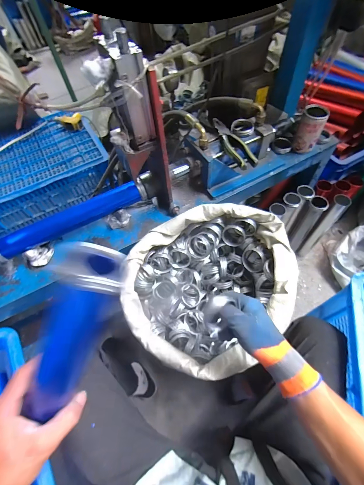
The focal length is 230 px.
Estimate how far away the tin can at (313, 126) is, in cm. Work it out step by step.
Opposite edges: (319, 105), (300, 153)
Real span across the line of sight: about 14.7 cm
Apparent span = sqrt((319 - 300)^2 + (153 - 105)^2) = 52 px
Distance = focal length * real span / apparent span = 230 * 14.7 / 52 = 65.0 cm
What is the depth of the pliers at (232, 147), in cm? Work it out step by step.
Opposite edges: (212, 120), (255, 165)
Real span across the line of sight: about 16.0 cm
Apparent span = sqrt((255 - 212)^2 + (165 - 120)^2) = 62 px
Distance = focal length * real span / apparent span = 230 * 16.0 / 62 = 59.4 cm
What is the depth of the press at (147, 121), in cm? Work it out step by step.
Opposite edges: (126, 30), (157, 205)
Real span across the line of sight: about 36.0 cm
Apparent span = sqrt((157 - 126)^2 + (205 - 30)^2) = 178 px
Distance = focal length * real span / apparent span = 230 * 36.0 / 178 = 46.5 cm
